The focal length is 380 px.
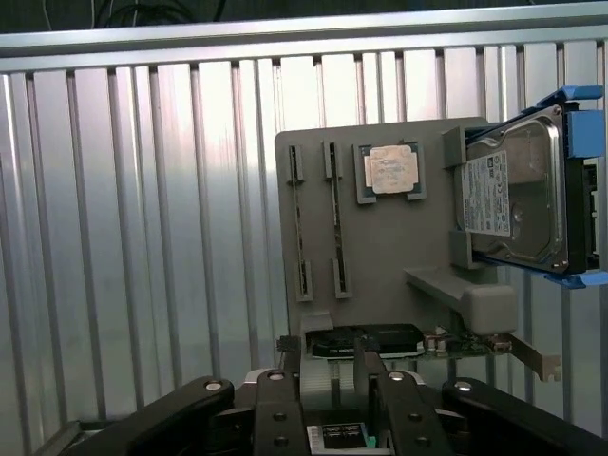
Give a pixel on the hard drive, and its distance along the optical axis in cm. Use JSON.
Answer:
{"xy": [513, 194], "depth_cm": 26.0}

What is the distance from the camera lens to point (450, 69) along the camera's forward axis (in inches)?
14.33

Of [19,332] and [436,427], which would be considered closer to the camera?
[436,427]

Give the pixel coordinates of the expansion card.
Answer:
[380, 339]

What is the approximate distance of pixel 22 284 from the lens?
0.369 m

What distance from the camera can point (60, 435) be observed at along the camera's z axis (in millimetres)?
346

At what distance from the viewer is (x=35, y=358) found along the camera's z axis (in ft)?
1.222

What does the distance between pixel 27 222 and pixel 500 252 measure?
43.5 cm

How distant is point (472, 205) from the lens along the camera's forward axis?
322mm

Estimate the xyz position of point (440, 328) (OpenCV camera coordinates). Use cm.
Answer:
(12.4, 8.6, 33.7)

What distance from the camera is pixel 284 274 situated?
14.56 inches

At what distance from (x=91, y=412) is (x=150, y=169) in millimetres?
254

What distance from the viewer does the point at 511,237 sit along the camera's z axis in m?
0.267

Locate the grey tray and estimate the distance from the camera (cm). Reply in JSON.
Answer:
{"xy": [389, 250], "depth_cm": 36.2}

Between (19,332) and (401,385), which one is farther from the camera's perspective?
(19,332)

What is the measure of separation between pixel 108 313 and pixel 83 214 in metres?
0.101

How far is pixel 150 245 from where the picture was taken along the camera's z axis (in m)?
0.368

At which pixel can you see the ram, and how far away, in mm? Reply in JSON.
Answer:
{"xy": [297, 222], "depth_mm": 356}

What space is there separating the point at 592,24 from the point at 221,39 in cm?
36.4

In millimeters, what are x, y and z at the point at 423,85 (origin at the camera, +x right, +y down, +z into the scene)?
(118, -144, 364)

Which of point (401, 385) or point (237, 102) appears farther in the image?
point (237, 102)
